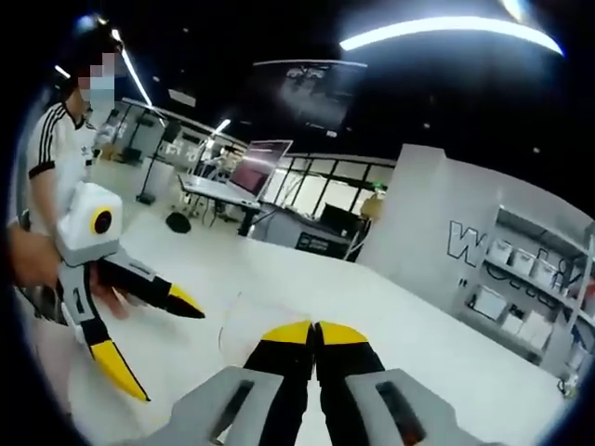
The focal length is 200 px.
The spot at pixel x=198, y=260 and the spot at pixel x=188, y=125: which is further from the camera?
The spot at pixel x=188, y=125, by depth.
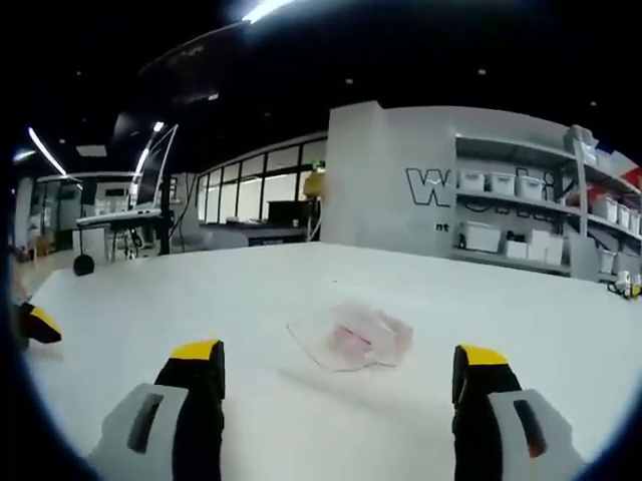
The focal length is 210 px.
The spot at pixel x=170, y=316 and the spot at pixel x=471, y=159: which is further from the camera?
The spot at pixel x=471, y=159, by depth.
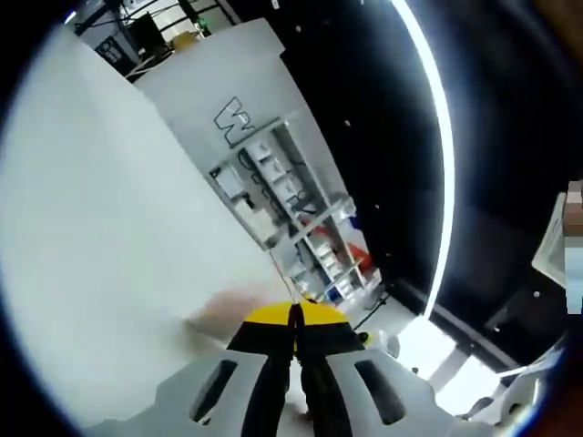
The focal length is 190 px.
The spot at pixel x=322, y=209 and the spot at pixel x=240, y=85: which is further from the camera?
The spot at pixel x=322, y=209, by depth.
